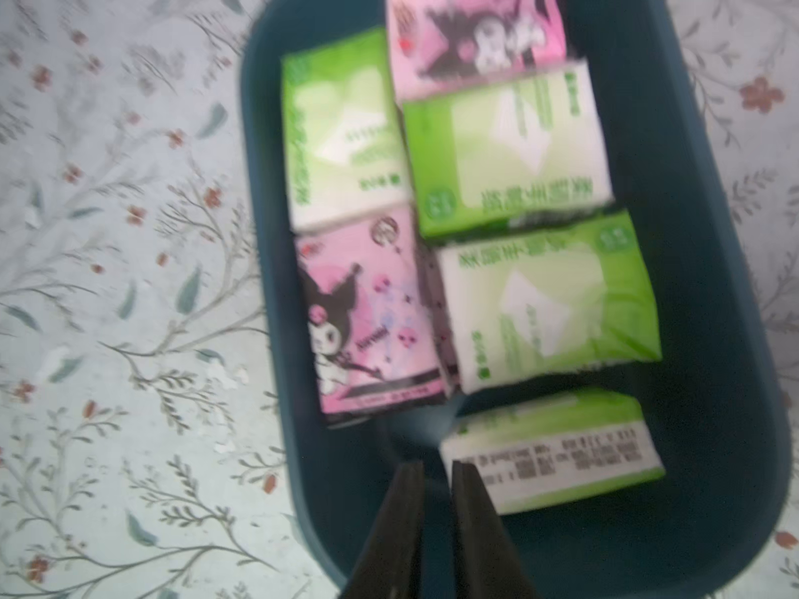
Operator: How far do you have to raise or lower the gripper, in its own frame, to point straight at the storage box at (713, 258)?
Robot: up: 4.9 cm
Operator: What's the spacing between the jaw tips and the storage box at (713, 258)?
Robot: roughly 10.9 cm
